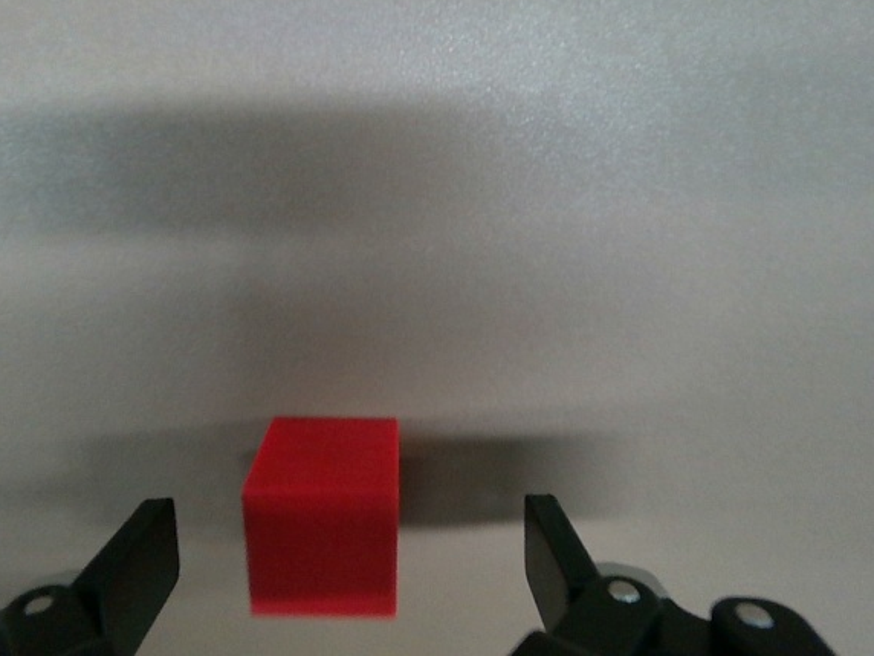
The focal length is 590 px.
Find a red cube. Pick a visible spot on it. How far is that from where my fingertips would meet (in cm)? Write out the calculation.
Where the fingertips would meet: at (351, 506), depth ≈ 16.4 cm
Red cube: at (320, 496), depth ≈ 13.2 cm
Ahead = object depth − fingertip depth = 13.2 − 16.4 = -3.2 cm
Right of the fingertips ≈ -0.5 cm
Down from the fingertips ≈ -1.4 cm
Straight-line distance = √(ahead² + right² + down²) = √((-3.2)² + (-0.5)² + (-1.4)²) = 3.5 cm
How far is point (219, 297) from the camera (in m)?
0.152
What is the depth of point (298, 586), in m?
0.137
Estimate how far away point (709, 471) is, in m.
0.164
